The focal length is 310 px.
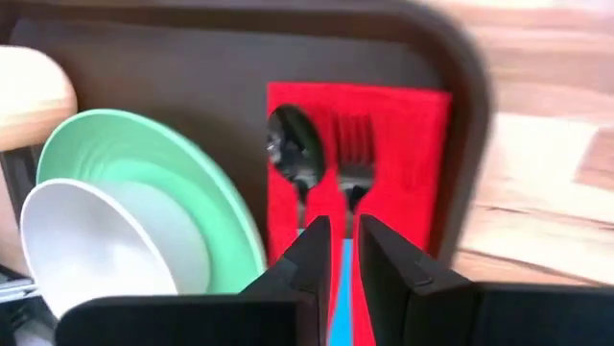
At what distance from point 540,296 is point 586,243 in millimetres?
201

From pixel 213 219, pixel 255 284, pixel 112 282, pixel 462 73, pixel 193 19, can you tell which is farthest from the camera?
pixel 112 282

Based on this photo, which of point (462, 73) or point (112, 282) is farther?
point (112, 282)

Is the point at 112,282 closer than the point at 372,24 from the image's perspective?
No

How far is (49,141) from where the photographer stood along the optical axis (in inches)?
10.38

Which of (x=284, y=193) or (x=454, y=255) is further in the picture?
(x=284, y=193)

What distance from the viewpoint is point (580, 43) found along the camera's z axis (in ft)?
0.51

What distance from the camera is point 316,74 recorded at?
206 millimetres

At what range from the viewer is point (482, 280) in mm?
207

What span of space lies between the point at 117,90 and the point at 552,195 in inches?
13.26

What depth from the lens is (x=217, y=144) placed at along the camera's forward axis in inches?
9.92

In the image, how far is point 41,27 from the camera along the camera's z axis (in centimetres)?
28.1

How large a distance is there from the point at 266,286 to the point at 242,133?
0.19m

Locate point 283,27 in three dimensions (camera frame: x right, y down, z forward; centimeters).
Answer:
(-1.8, -9.5, 20.1)

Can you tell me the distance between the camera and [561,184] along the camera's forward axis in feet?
0.58

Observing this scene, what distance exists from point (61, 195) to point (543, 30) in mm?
340

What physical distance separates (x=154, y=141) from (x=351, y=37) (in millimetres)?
172

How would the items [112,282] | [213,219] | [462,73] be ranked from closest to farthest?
[462,73], [213,219], [112,282]

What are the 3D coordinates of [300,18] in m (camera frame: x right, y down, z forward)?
(-0.007, -0.096, 0.191)

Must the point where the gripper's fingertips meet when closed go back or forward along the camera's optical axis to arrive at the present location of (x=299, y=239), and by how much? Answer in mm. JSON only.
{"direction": "back", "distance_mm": 25}

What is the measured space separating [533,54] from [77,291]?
0.41 m

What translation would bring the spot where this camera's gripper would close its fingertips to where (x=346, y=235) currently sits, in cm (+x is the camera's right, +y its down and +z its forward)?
(1.4, 2.5, 11.5)

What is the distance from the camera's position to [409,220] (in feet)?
0.66

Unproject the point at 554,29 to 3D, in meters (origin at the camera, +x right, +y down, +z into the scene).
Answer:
(0.124, -0.075, 0.158)

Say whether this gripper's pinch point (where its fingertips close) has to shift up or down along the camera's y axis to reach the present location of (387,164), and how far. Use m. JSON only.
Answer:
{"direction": "up", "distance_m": 0.025}

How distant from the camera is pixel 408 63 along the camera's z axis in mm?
184

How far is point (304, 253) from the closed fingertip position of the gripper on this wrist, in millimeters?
36
